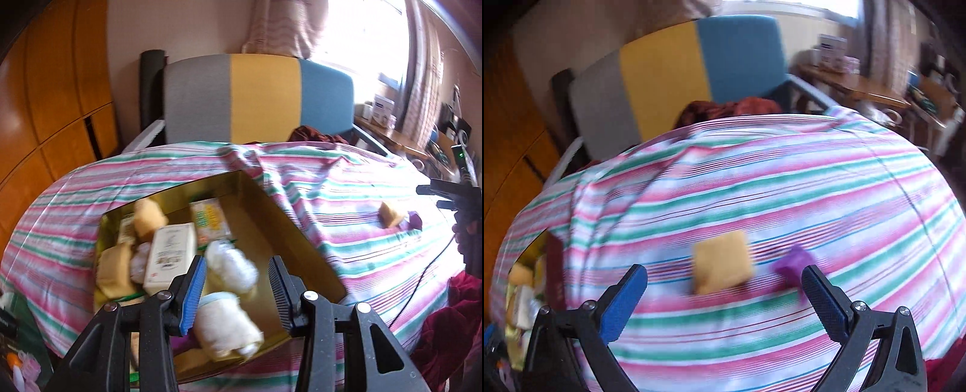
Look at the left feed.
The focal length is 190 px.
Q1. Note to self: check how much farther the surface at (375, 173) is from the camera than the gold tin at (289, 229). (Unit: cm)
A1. 21.5 centimetres

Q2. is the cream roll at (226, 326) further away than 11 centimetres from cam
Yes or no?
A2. yes

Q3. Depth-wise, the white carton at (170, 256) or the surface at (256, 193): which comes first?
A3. the white carton at (170, 256)

